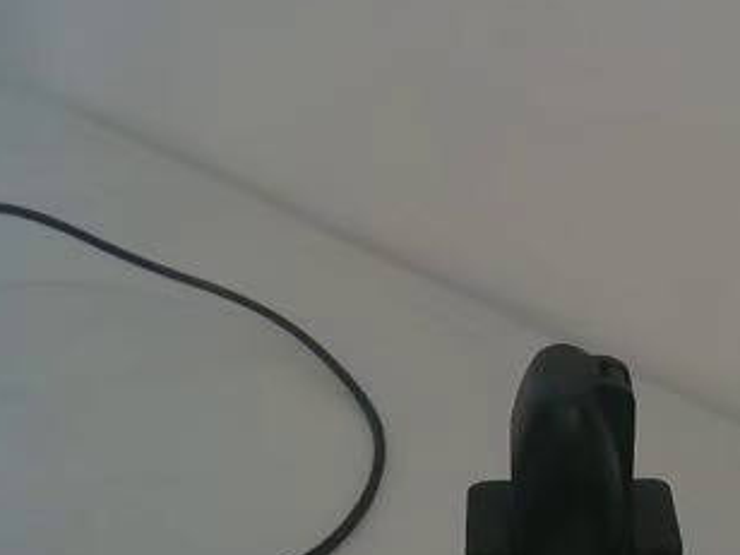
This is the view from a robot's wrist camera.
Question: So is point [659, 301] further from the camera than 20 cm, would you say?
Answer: yes

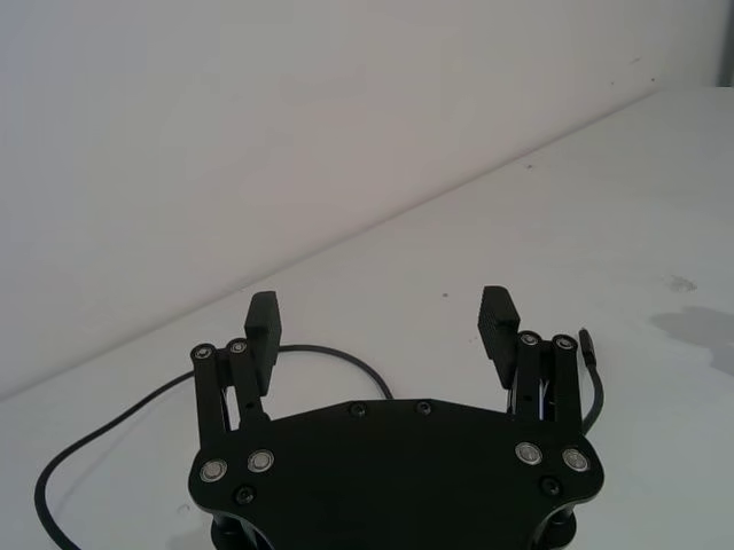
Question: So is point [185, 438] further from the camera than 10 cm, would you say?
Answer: yes

